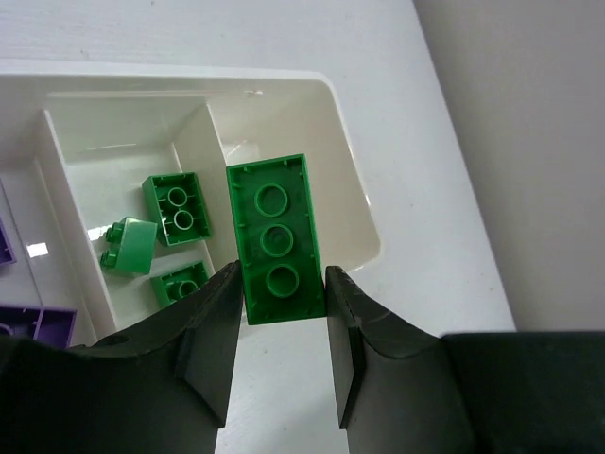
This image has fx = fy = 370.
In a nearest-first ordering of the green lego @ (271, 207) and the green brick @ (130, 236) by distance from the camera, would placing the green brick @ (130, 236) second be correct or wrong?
Correct.
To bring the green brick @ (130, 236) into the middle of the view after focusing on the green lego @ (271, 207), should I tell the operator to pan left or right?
Left.
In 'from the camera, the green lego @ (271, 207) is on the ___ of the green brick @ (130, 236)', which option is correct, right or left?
Right.
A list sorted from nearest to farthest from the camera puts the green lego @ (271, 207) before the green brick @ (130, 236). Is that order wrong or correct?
Correct.
